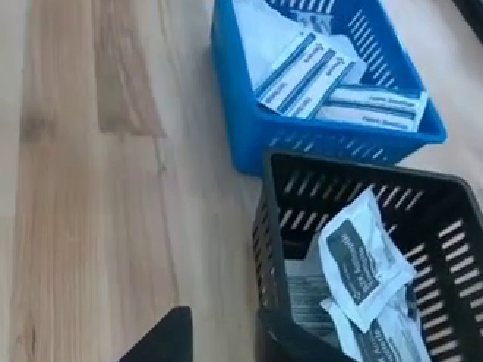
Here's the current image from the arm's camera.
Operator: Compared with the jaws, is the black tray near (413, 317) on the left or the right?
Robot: Right.
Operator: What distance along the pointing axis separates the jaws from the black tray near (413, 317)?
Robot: ~110 millimeters.
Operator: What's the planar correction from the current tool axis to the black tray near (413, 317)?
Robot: 103 millimeters right, 58 millimeters down.
